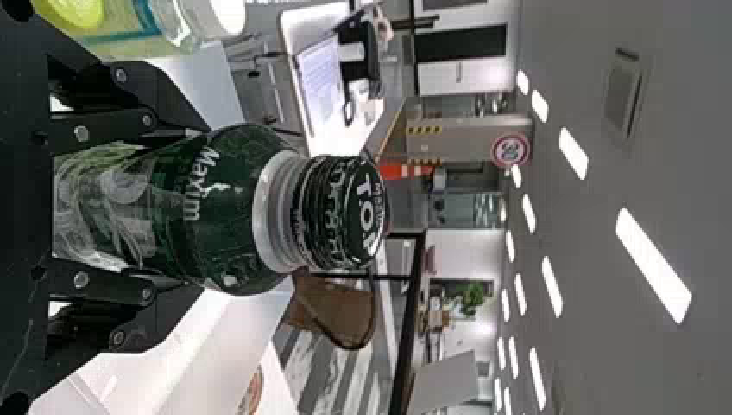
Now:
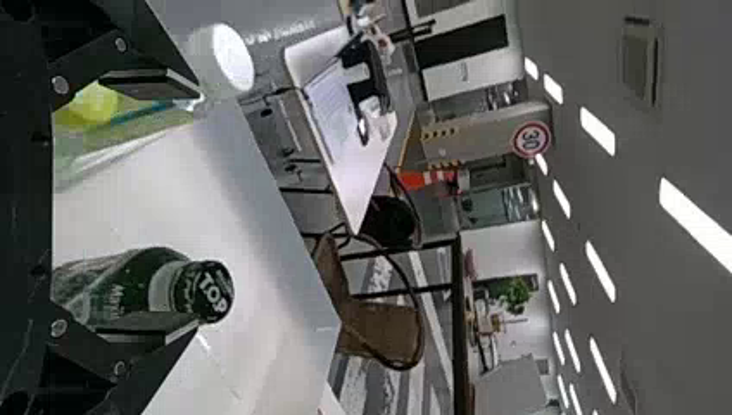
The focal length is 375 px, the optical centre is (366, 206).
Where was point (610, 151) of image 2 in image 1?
[580, 174]
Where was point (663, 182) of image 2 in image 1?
[623, 211]
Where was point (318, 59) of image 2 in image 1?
[315, 30]
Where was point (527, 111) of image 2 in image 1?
[511, 123]
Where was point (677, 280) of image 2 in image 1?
[618, 305]
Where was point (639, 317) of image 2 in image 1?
[579, 334]
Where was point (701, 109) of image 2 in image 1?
[668, 149]
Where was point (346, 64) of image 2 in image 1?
[341, 41]
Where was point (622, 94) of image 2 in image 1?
[601, 122]
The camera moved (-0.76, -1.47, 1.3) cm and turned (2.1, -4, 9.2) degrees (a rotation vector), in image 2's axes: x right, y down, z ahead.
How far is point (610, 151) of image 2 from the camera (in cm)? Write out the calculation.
In image 1: (580, 174)
Lens distortion: small
Corrected for the turn = (580, 174) rotated by (-2.1, 4, -9.2) degrees = (608, 149)
Parallax in x = 608 - 610 = -2 px, too small to triangulate
Estimated depth ≈ 455.3 cm
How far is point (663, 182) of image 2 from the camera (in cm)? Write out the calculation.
In image 1: (623, 211)
Lens distortion: small
Corrected for the turn = (623, 211) rotated by (-2.1, 4, -9.2) degrees = (662, 180)
Parallax in y = 180 - 182 = -2 px, too small to triangulate
Estimated depth ≈ 346.1 cm
